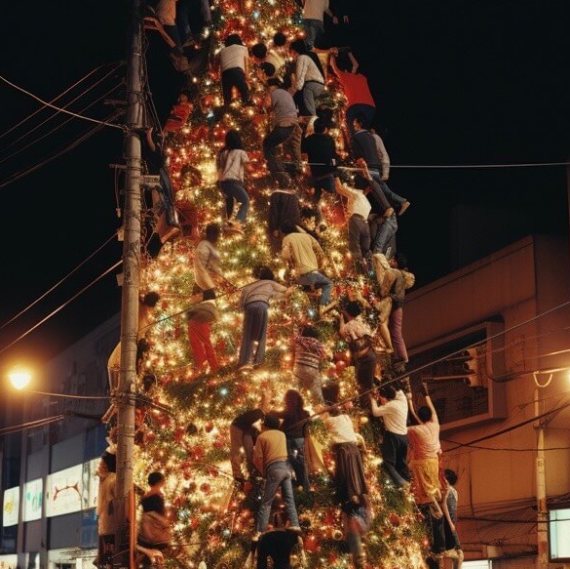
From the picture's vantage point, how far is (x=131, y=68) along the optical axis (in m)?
16.3

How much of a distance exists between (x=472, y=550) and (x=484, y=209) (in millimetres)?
10095

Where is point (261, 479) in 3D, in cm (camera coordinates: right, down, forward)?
(-34, 285, 1522)

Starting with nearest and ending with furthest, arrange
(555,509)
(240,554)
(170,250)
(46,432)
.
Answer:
1. (240,554)
2. (170,250)
3. (555,509)
4. (46,432)

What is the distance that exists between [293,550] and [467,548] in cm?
1351

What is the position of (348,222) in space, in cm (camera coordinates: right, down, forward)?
(105, -103, 1751)

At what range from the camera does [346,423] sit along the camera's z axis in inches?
612

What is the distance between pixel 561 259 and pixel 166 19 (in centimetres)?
1211

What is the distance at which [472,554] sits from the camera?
26.7 metres

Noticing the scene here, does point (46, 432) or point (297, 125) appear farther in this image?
point (46, 432)

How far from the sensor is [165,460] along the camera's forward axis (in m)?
16.2

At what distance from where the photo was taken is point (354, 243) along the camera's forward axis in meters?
17.4

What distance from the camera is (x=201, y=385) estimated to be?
16.2m

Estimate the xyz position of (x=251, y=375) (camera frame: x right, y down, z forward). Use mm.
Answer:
(-508, 1390, 16015)

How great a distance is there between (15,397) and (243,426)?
187ft

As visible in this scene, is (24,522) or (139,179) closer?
(139,179)

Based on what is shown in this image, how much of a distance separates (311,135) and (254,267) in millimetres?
2494

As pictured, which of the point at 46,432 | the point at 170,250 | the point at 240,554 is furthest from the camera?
the point at 46,432

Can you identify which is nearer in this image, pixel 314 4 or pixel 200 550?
pixel 200 550

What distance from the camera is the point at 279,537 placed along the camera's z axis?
14265mm

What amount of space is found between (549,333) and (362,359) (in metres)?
9.81

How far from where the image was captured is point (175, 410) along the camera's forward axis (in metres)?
16.2

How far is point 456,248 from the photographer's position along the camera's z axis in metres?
30.8
